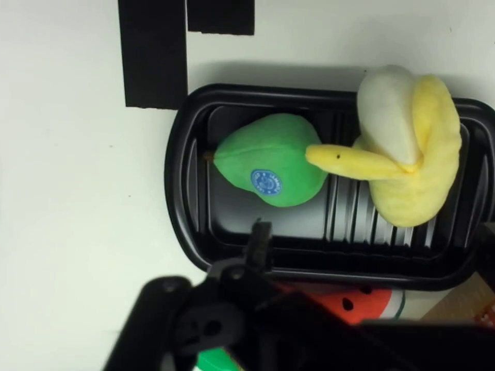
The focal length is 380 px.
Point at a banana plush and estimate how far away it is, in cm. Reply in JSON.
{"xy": [413, 201], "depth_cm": 24.1}
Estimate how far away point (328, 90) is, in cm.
26.8
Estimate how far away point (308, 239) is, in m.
0.33
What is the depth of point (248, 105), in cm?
27.5
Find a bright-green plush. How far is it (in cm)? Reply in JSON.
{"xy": [276, 159], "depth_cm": 24.6}
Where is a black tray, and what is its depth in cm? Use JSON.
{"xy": [292, 229], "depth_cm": 32.5}
